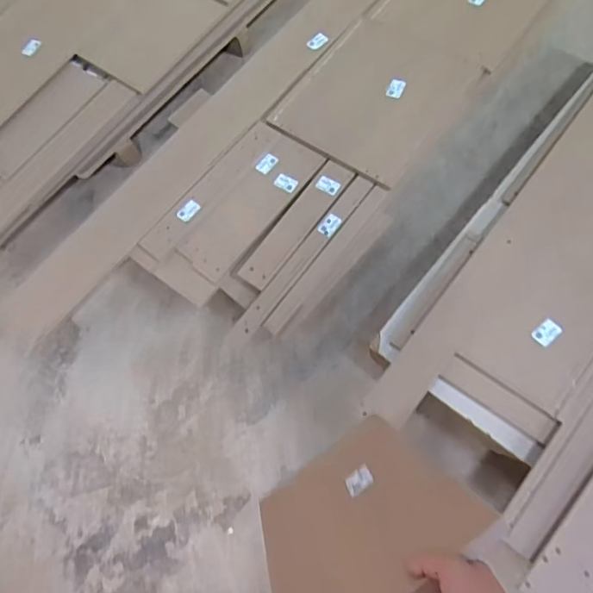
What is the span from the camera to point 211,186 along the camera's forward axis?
143.0 centimetres

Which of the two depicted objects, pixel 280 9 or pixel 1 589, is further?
pixel 280 9

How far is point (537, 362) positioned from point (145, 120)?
4.388 feet

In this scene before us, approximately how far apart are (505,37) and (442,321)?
916 mm

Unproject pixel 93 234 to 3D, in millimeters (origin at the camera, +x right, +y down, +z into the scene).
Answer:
(-574, -177, 1471)

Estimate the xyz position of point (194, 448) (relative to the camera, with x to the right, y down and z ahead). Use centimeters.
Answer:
(-26.5, 39.5, 135.1)

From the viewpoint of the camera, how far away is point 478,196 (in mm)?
1543

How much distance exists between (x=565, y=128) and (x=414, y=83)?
1.446 ft

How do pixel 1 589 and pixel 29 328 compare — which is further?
pixel 29 328

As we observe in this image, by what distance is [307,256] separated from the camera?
1.368m

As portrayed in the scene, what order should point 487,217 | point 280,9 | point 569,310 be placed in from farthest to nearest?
point 280,9 > point 487,217 > point 569,310

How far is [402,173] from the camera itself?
56.49 inches

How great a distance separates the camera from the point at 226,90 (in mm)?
1522

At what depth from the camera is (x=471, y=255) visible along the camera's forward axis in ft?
4.342

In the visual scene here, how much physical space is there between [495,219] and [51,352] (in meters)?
1.282

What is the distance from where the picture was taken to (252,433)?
53.19 inches

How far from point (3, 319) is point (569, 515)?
1.524 m

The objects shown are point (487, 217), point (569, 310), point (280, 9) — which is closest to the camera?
point (569, 310)

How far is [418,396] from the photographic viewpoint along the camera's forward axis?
47.61 inches

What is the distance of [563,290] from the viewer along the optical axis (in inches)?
49.74

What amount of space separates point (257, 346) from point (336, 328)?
22.3 cm

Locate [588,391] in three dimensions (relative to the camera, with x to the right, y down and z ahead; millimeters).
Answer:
(647, 211, 1153)

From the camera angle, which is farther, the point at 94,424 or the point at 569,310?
the point at 94,424
